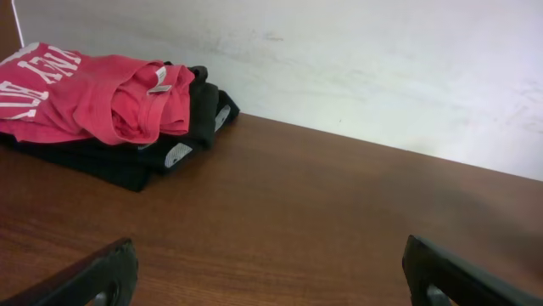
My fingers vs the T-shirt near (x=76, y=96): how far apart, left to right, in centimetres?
23 cm left, roughly.
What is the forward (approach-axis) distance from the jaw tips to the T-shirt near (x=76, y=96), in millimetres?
245 mm.
